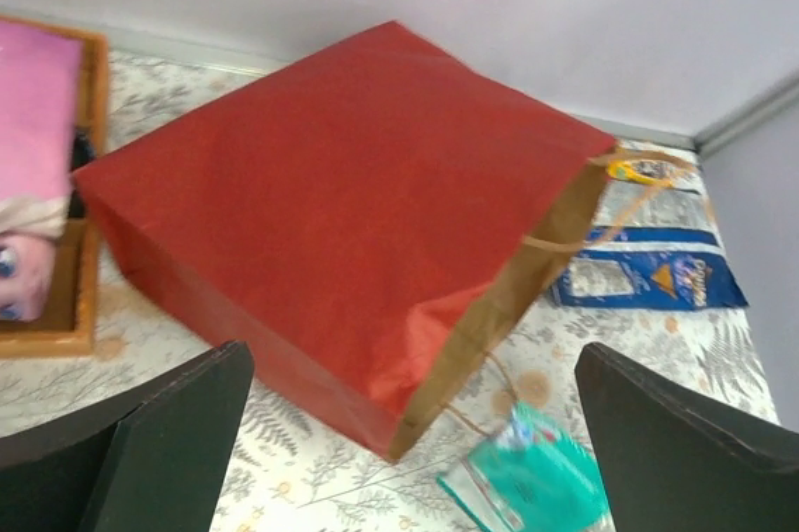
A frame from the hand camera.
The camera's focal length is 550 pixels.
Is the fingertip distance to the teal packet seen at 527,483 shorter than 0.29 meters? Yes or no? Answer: yes
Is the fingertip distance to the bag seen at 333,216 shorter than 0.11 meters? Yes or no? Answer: no
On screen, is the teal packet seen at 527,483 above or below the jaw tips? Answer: below
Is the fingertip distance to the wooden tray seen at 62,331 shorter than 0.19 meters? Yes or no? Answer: no
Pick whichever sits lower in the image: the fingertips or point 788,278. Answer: the fingertips
